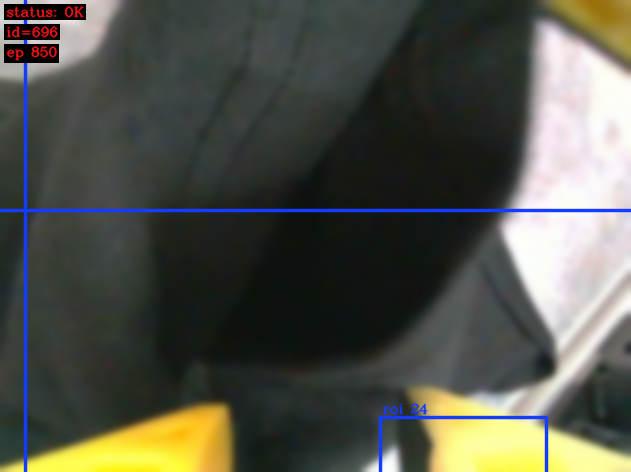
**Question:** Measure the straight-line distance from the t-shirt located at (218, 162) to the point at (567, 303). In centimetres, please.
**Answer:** Straight line: 44.5 centimetres.

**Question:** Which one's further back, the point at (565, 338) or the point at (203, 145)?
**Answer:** The point at (565, 338), it's more distant.

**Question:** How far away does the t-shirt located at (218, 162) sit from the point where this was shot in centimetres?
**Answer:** 7.7 centimetres.

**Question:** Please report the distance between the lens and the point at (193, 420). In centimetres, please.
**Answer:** That's 8.1 centimetres.

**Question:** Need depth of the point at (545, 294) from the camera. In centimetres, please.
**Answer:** That's 44.2 centimetres.

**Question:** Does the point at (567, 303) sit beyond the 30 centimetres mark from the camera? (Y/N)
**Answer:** Y

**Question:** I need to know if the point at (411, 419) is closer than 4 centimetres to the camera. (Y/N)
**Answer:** N

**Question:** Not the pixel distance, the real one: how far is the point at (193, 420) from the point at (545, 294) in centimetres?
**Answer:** It comes to 41.6 centimetres.

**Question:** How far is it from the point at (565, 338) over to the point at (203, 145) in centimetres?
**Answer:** 44.1 centimetres or so.

